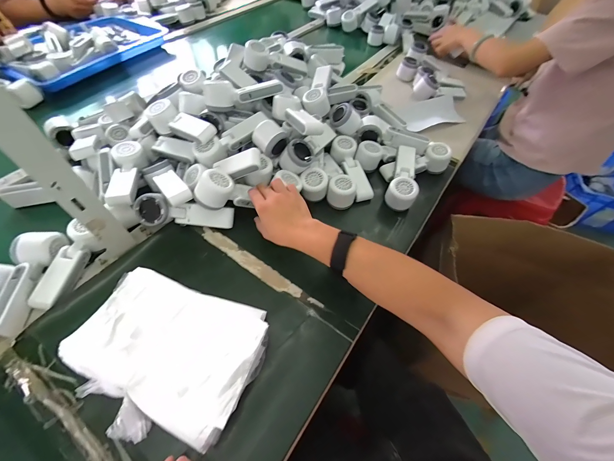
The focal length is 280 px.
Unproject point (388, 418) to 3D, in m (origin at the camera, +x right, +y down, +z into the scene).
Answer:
(0.156, 0.360, 0.529)

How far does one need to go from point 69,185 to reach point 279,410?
0.414 metres

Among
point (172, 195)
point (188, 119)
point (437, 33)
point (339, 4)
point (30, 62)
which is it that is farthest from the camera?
point (339, 4)

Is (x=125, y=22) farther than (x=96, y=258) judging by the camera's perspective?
Yes

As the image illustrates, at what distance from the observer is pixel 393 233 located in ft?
1.853

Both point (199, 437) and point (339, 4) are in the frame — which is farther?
point (339, 4)

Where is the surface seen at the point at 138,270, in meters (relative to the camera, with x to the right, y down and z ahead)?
(-0.261, 0.062, 0.429)

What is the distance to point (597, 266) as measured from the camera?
0.760m

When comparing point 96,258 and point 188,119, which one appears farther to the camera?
point 188,119

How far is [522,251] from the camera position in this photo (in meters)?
0.871

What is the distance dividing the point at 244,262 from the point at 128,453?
0.952ft

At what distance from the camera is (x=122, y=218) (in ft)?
1.621

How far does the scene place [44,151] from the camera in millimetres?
327

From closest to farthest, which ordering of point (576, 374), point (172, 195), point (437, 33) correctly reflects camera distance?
1. point (576, 374)
2. point (172, 195)
3. point (437, 33)

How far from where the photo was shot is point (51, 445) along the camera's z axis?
347mm

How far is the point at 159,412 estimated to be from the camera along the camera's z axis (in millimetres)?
329

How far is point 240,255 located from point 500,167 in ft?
2.793

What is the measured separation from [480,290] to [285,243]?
992mm

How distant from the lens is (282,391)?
39.6 cm

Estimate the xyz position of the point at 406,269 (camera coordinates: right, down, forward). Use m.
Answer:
(0.130, 0.051, 0.360)

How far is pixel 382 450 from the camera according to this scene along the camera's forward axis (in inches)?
19.14

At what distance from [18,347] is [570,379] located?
654 millimetres

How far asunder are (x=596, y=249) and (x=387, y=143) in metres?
0.634
